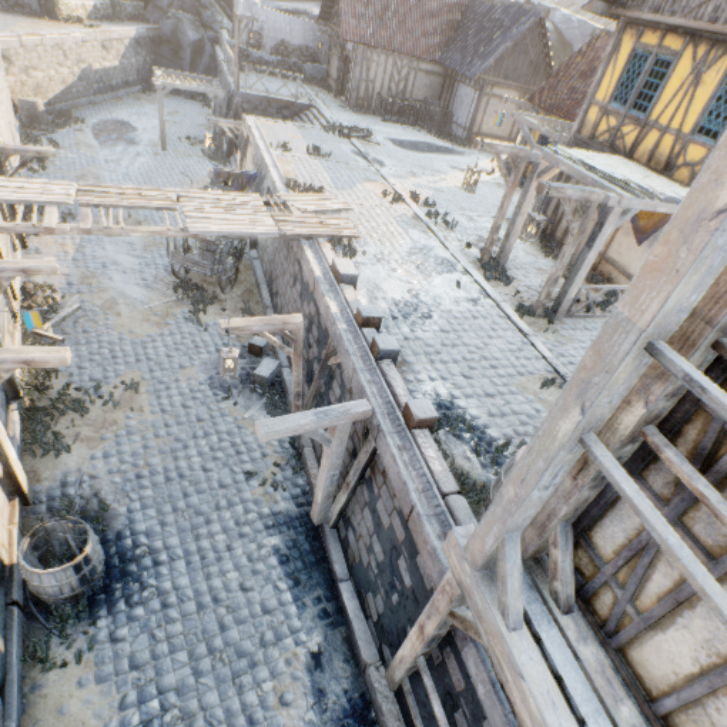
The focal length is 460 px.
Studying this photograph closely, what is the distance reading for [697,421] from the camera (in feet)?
10.5

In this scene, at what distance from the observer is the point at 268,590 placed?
7.88 meters

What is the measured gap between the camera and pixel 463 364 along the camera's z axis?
883 centimetres

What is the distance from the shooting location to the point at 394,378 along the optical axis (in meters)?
7.81

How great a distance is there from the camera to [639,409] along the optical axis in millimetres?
3229

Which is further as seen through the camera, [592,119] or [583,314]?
[592,119]

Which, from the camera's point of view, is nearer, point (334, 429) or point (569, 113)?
point (334, 429)

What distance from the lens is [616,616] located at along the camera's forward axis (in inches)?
150

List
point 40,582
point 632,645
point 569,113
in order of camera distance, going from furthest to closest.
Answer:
point 569,113
point 40,582
point 632,645

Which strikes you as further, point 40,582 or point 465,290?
point 465,290

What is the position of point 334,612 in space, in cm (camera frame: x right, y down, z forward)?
(-50, 434, 771)

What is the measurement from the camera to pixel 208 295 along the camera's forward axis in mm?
14956

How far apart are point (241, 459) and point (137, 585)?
314cm

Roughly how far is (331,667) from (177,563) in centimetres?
327

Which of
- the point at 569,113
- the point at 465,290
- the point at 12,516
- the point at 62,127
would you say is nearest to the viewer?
the point at 12,516

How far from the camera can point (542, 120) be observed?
55.5 feet

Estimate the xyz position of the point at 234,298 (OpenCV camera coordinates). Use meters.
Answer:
(-4.15, -2.06, 15.11)

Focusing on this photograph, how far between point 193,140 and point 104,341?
1876 cm

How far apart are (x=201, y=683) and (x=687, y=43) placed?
16531 mm

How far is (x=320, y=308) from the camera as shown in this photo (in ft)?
32.9

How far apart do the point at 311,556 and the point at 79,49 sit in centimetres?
3110

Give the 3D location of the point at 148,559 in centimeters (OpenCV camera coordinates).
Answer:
(-379, 349, 805)

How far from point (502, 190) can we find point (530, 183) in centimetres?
834
